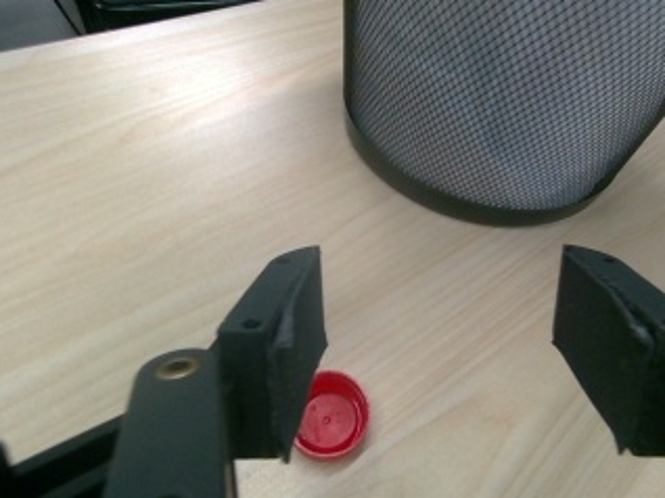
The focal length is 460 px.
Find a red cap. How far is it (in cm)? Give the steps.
Position in the image: (337, 409)
Edges: (324, 458), (347, 378)
Apparent span = sqrt((347 - 324)**2 + (458 - 378)**2) = 83 px
Physical span ~ 3.1 cm
Distance from the camera = focal length * physical span / apparent span = 460 * 3.1 / 83 = 17.2 cm
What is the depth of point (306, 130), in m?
0.286
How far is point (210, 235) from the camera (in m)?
0.228
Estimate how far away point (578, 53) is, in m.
0.181
